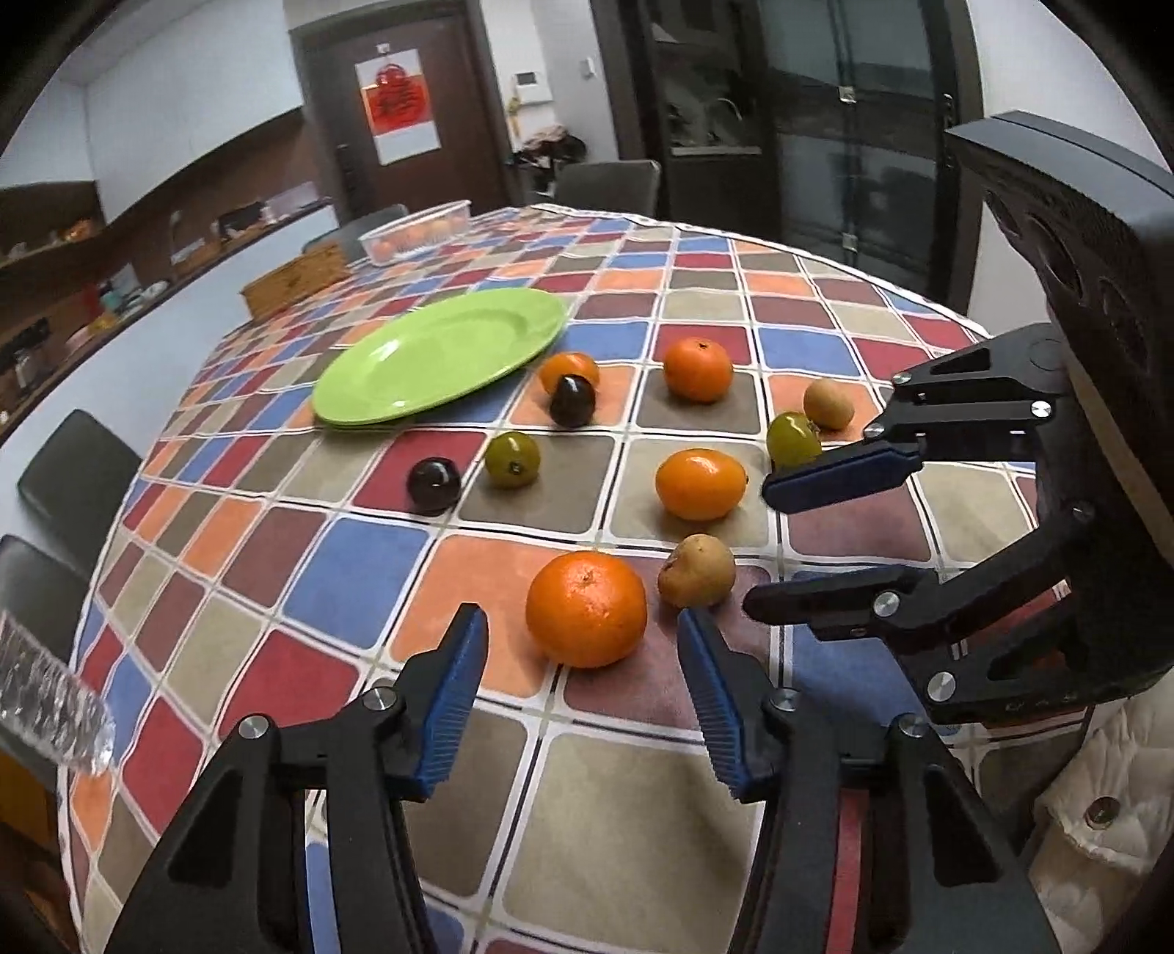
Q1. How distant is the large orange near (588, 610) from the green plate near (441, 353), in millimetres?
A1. 294

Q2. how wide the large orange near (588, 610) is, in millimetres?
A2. 39

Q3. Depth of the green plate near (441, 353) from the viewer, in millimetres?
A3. 352

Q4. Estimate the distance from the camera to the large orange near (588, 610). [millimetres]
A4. 132

